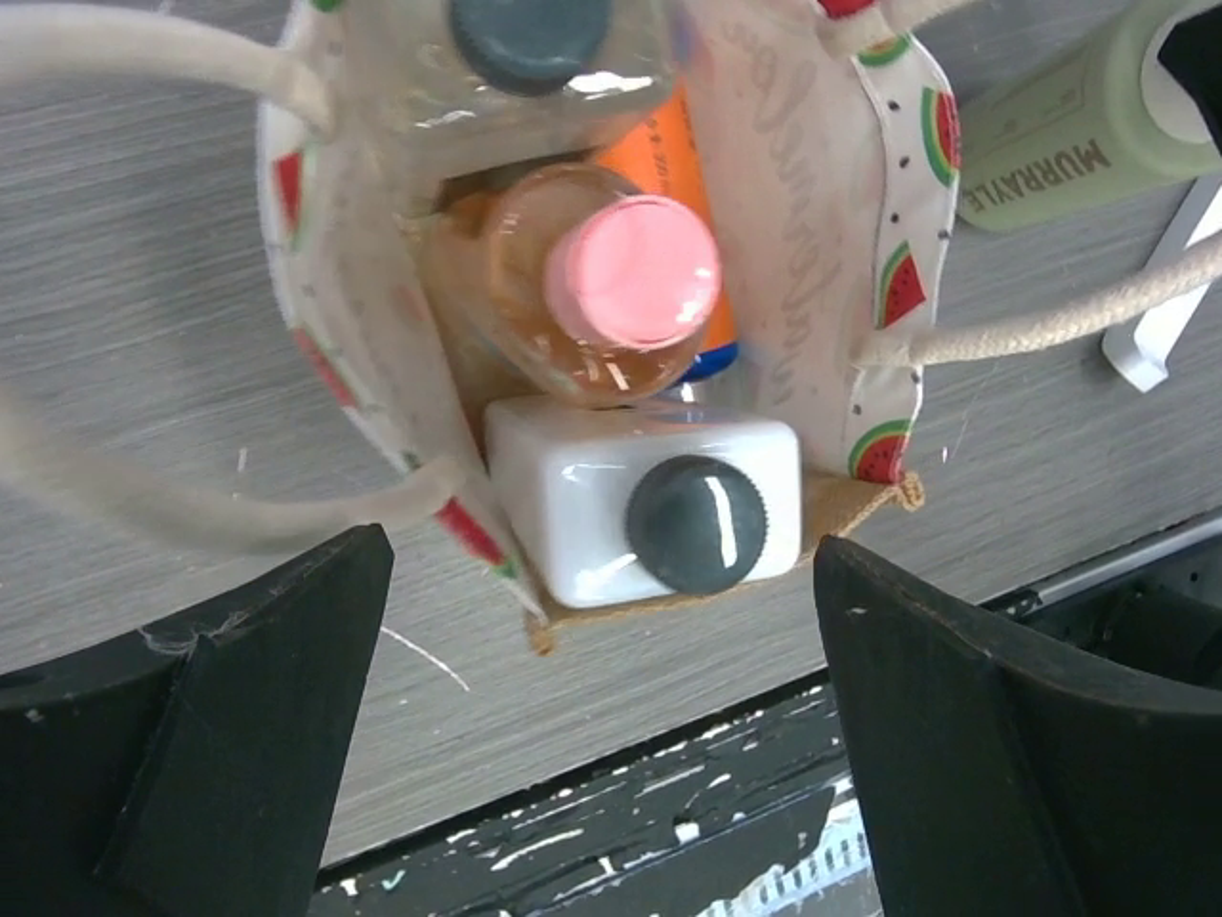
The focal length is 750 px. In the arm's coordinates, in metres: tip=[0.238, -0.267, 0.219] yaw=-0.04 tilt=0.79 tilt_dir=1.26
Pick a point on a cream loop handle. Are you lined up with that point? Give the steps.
Cream loop handle: at (52, 39)
Where the gripper would land, going straight down: (555, 504)
Offset right in the picture ≈ -0.088 m
Offset up in the picture ≈ 0.086 m
Picture right, in the arm's axes = (cos(yaw), sin(yaw)) = (cos(-0.04), sin(-0.04)) = (0.999, -0.040)
Picture up, in the arm's axes = (-sin(yaw), cos(yaw)) = (0.040, 0.999)
Move = offset right · picture right + offset up · picture up = -0.088 · (0.999, -0.040) + 0.086 · (0.040, 0.999) = (-0.084, 0.089) m
Target = tip + move = (0.238, -0.267) + (-0.084, 0.089) = (0.154, -0.178) m
Distance to move = √((-0.084)² + 0.089²) = 0.122 m
Lined up (within 0.02 m)? 0.122 ≥ 0.02, so no
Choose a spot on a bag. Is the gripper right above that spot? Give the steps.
Bag: at (821, 113)
Where the gripper would land, going straight down: (555, 504)
Offset right in the picture ≈ 0.109 m
Offset up in the picture ≈ 0.126 m
Picture right, in the arm's axes = (cos(yaw), sin(yaw)) = (cos(-0.04), sin(-0.04)) = (0.999, -0.040)
Picture up, in the arm's axes = (-sin(yaw), cos(yaw)) = (0.040, 0.999)
Move = offset right · picture right + offset up · picture up = 0.109 · (0.999, -0.040) + 0.126 · (0.040, 0.999) = (0.114, 0.122) m
Target = tip + move = (0.238, -0.267) + (0.114, 0.122) = (0.352, -0.145) m
Distance to move = √(0.114² + 0.122²) = 0.167 m
Lined up (within 0.02 m)? 0.167 ≥ 0.02, so no
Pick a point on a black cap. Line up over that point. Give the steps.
Black cap: at (527, 46)
Where the gripper would land, going straight down: (555, 504)
Offset right in the picture ≈ -0.011 m
Offset up in the picture ≈ 0.103 m
Picture right, in the arm's axes = (cos(yaw), sin(yaw)) = (cos(-0.04), sin(-0.04)) = (0.999, -0.040)
Picture up, in the arm's axes = (-sin(yaw), cos(yaw)) = (0.040, 0.999)
Move = offset right · picture right + offset up · picture up = -0.011 · (0.999, -0.040) + 0.103 · (0.040, 0.999) = (-0.007, 0.103) m
Target = tip + move = (0.238, -0.267) + (-0.007, 0.103) = (0.231, -0.164) m
Distance to move = √((-0.007)² + 0.103²) = 0.103 m
Lined up to begin with (within 0.02 m)? 0.103 ≥ 0.02, so no
